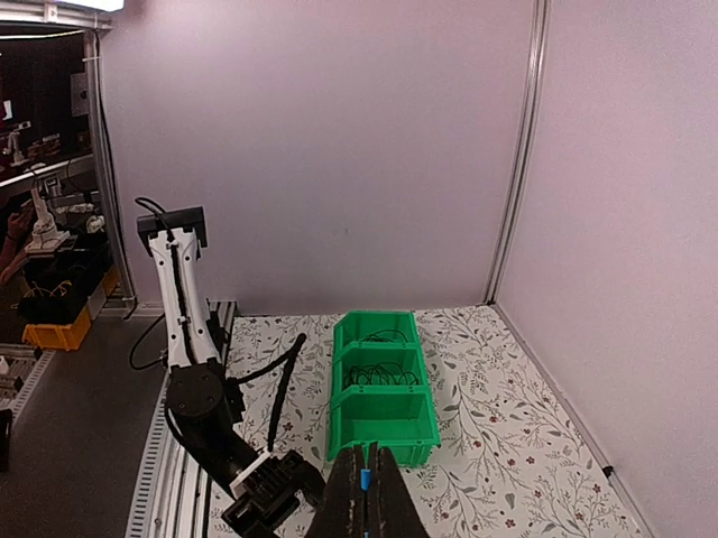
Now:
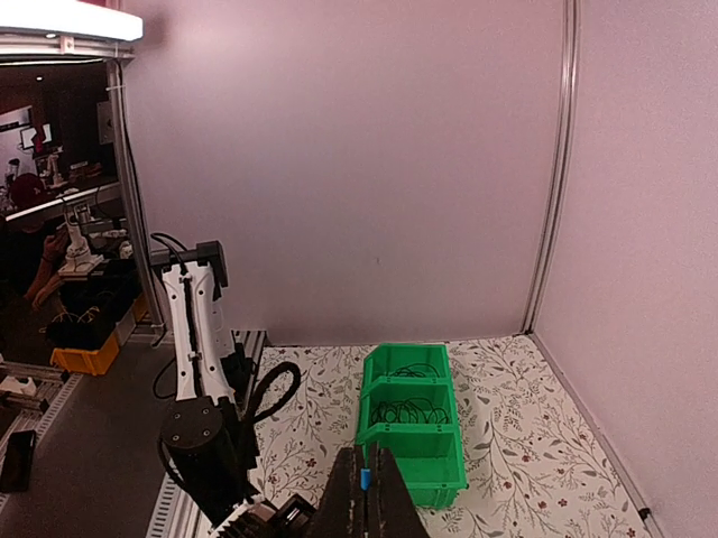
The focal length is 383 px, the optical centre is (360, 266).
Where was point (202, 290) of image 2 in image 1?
[188, 256]
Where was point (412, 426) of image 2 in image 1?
[385, 388]
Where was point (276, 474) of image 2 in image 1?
[255, 439]
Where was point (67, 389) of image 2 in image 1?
[41, 366]
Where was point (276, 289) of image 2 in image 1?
[247, 260]
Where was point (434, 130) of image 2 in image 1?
[405, 107]
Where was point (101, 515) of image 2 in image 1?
[84, 489]
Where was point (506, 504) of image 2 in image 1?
[477, 462]
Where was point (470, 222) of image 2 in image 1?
[436, 195]
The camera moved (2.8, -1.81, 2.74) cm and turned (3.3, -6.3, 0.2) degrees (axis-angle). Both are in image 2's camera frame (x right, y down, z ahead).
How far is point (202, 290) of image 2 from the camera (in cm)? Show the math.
Same point in image 1: (188, 256)
Lens distortion: too large to triangulate
Estimated depth ≈ 42.1 cm
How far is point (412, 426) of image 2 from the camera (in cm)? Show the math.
Same point in image 1: (385, 388)
Lens distortion: too large to triangulate
Estimated depth ≈ 60.3 cm
